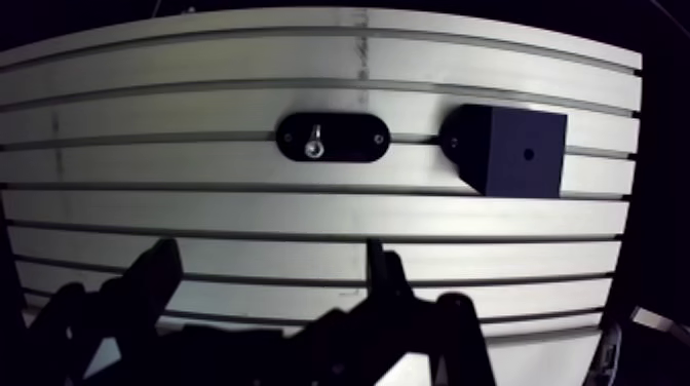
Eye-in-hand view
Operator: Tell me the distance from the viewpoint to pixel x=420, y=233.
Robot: 15.3 inches
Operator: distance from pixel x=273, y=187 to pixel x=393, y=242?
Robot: 5.2 inches
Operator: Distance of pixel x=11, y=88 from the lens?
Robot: 13.5 inches
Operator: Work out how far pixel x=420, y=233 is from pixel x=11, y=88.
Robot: 20.3 inches
